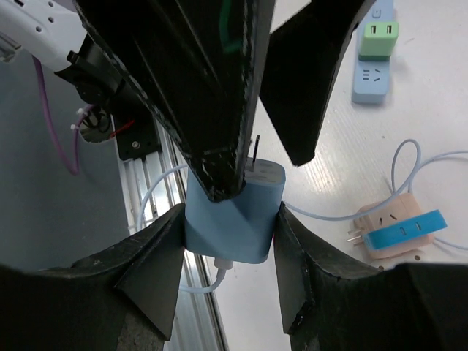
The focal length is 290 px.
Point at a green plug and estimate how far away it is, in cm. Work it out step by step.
Position in the image: (381, 34)
Edges: (378, 22), (378, 61)
Size in the image = 61 − 22 = 39 px
Actual size ≈ 4.9 cm
Depth = focal length × actual size ÷ size in the image = 290 × 4.9 ÷ 39 = 36.4 cm
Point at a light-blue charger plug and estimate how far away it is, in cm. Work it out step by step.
Position in the image: (231, 229)
Edges: (185, 200), (277, 214)
Size in the image = √((277 − 185)² + (214 − 200)²) = 93 px
Actual size ≈ 4.0 cm
Depth = focal length × actual size ÷ size in the image = 290 × 4.0 ÷ 93 = 12.5 cm
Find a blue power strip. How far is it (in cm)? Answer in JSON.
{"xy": [371, 84], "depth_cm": 38.4}
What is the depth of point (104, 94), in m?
0.391
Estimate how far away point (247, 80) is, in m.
0.082
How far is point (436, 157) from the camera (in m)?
0.362
